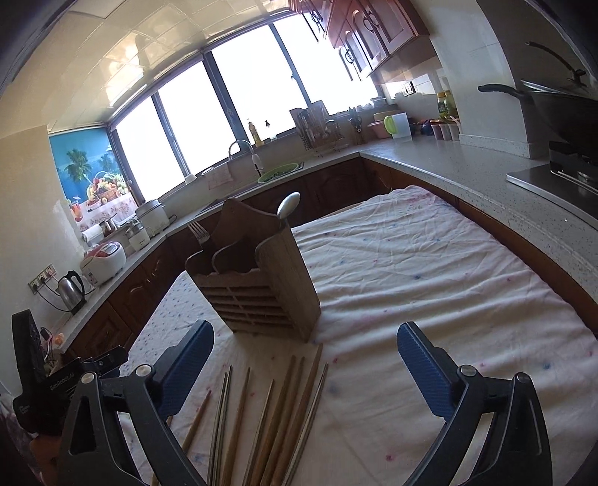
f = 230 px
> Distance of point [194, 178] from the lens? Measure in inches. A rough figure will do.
Roughly 72 in
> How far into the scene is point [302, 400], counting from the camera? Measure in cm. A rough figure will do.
Roughly 20 cm
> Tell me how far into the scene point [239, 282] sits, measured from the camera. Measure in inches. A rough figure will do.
Roughly 10 in
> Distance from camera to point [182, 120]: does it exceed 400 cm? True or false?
False
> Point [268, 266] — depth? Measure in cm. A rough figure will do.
Roughly 22 cm
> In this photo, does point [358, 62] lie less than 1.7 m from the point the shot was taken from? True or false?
True
